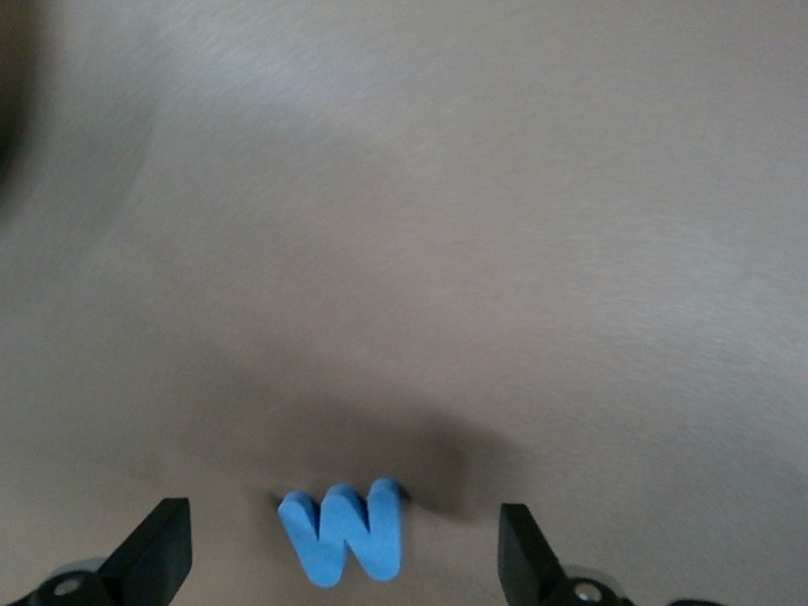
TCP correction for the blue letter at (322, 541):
left: 0.8 centimetres, down: 0.6 centimetres
